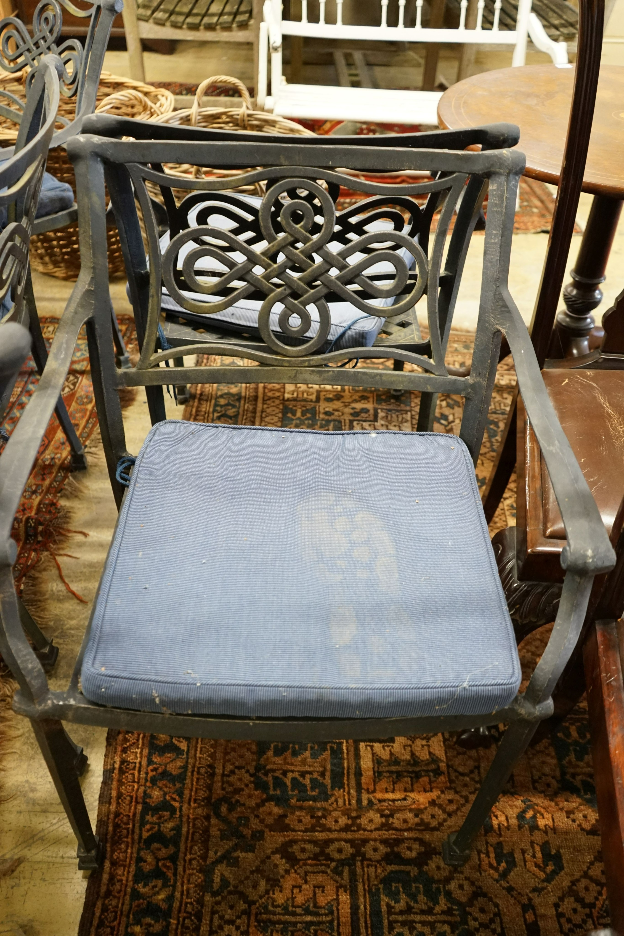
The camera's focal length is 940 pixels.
The length of the celtic knot metalwork panel at [296, 258] is about 34.6 centimetres.
The estimated width of the blue seat cushion at [302, 578] is 46.6 centimetres.
Depth-wise, of the metal chair leg at [41, 363] and the celtic knot metalwork panel at [296, 258], the nearer is the celtic knot metalwork panel.
The blue seat cushion at [302, 578] is at a depth of 110.5 centimetres.
Between the blue seat cushion at [302, 578] and the celtic knot metalwork panel at [296, 258], the distance is 40.8 centimetres.
